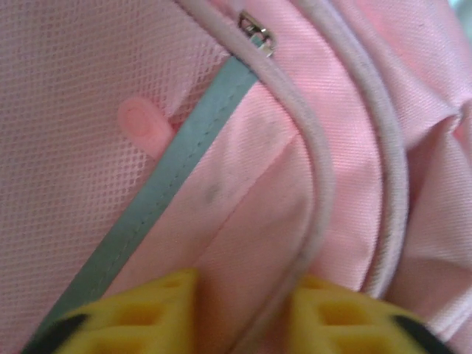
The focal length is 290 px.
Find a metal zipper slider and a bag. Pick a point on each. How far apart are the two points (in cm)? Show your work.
Metal zipper slider: at (258, 33), depth ≈ 8.3 cm
Bag: at (259, 169), depth ≈ 8.8 cm
Difference across the image ≈ 3.9 cm
Depth difference = 8.8 - 8.3 = 0.5 cm
Total distance = √(difference across the image² + depth difference²) = √(3.9² + 0.5²) = 3.9 cm
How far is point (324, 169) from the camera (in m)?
0.085
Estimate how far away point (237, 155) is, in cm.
8.6
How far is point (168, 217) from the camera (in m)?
0.088
